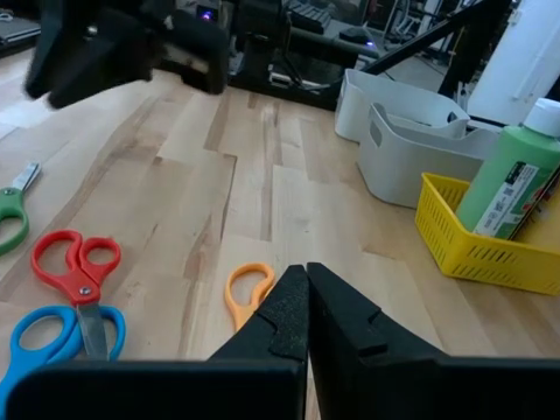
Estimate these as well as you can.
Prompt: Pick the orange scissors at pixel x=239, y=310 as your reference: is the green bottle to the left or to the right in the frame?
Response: right

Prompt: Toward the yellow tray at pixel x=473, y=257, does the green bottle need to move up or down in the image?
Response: down

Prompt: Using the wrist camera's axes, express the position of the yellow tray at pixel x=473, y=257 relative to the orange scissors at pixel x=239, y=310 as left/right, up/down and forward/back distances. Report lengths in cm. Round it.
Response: right 20 cm; up 3 cm; forward 8 cm

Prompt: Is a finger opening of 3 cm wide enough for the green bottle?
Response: no

